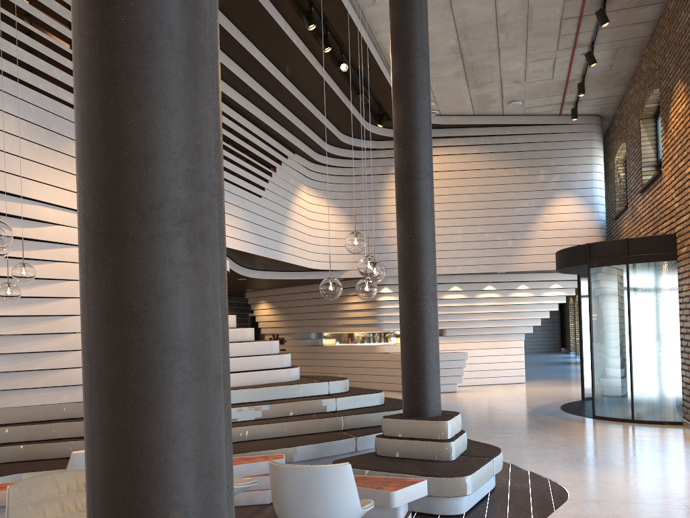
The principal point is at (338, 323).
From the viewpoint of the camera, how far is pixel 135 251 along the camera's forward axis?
4.60 feet

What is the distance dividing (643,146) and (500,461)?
7.97 m

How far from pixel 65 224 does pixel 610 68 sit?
9.84 metres

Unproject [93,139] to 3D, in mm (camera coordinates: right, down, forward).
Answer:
(-587, -441, 1425)

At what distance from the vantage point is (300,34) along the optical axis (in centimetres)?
882

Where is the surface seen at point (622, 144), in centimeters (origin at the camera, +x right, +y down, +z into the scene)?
(605, -380, 1261)

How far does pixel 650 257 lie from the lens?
8.73 metres

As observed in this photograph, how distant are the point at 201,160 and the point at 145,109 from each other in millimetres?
171

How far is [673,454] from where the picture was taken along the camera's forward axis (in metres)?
6.82

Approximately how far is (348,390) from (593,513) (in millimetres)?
3575

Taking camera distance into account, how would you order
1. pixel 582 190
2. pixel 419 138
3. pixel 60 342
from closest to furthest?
pixel 419 138 < pixel 60 342 < pixel 582 190

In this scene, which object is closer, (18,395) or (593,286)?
(18,395)

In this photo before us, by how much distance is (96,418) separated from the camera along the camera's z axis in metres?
1.43

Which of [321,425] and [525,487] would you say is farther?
[321,425]

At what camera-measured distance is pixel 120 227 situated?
4.60ft

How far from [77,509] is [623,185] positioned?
1358 centimetres

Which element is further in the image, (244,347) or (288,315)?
(288,315)

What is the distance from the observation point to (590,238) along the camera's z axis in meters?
13.3

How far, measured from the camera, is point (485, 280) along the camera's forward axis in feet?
46.2

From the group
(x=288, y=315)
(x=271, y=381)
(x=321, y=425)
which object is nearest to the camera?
(x=321, y=425)

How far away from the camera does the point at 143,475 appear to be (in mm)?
1400

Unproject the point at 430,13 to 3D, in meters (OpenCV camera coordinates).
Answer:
(1.36, -4.55, 8.72)

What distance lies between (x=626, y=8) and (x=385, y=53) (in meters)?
3.68
